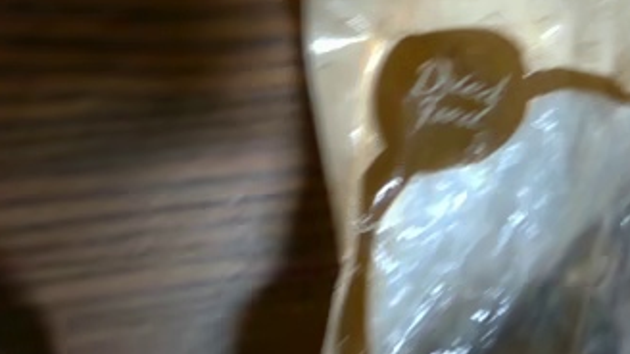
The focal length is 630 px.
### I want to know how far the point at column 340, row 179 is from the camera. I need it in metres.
The point at column 340, row 179 sits about 0.097 m away.

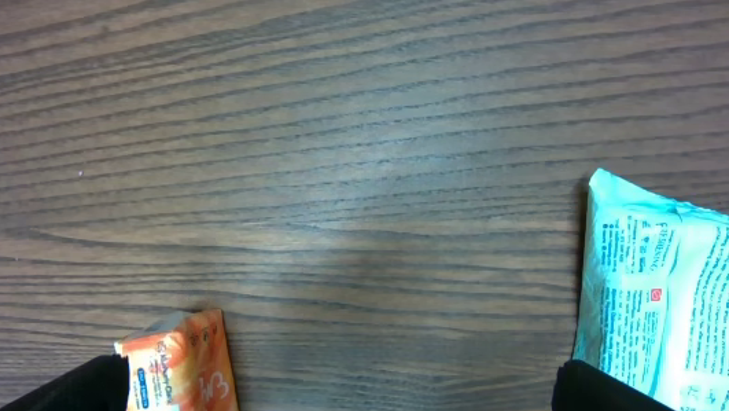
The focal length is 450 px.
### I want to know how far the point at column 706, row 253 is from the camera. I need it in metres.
The point at column 706, row 253 sits about 0.178 m away.

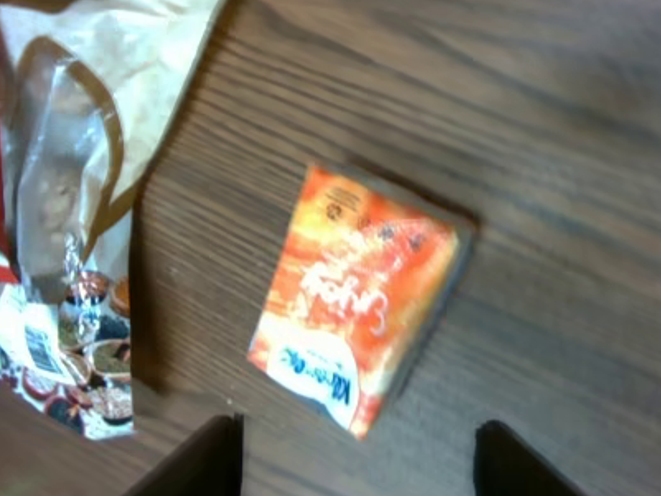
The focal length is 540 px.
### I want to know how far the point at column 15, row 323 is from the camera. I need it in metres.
The point at column 15, row 323 sits about 0.225 m away.

